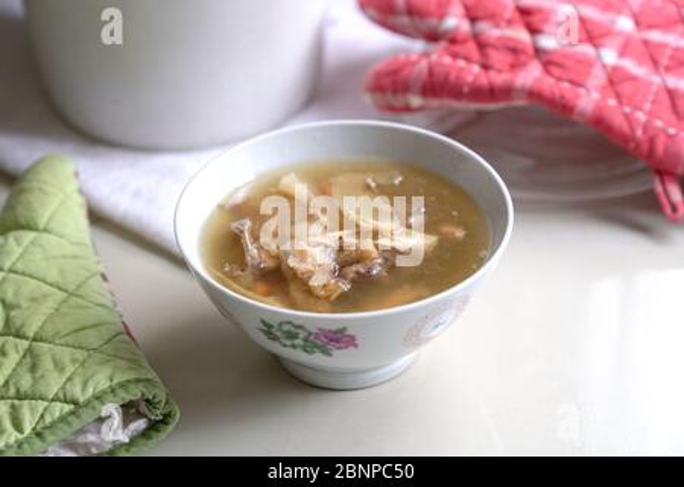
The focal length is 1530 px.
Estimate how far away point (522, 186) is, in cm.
62.5
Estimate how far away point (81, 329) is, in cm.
52.4
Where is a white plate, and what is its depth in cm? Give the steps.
Position in the image: (543, 152)
Opposite edges: (403, 116), (649, 186)
Apparent size = √((649 - 403)² + (186 - 116)²) = 256 px
Actual size ≈ 10.7 cm
Depth = focal length · actual size / apparent size = 1530 · 10.7 / 256 = 63.9 cm
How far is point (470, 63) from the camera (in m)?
0.617
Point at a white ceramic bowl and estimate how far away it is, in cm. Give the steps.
Position in the image: (361, 331)
Opposite edges: (190, 267), (509, 230)
Apparent size = √((509 - 190)² + (267 - 230)²) = 321 px
Actual size ≈ 11.1 cm
Depth = focal length · actual size / apparent size = 1530 · 11.1 / 321 = 52.9 cm
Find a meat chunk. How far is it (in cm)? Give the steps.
Position in the image: (254, 248)
Opposite edges: (237, 221), (268, 270)
Apparent size = √((268 - 237)² + (270 - 221)²) = 58 px
Actual size ≈ 2.0 cm
Depth = focal length · actual size / apparent size = 1530 · 2.0 / 58 = 52.8 cm
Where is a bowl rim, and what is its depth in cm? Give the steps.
Position in the image: (350, 314)
Opposite edges: (174, 232), (511, 210)
Apparent size = √((511 - 174)² + (232 - 210)²) = 338 px
Actual size ≈ 11.1 cm
Depth = focal length · actual size / apparent size = 1530 · 11.1 / 338 = 50.2 cm
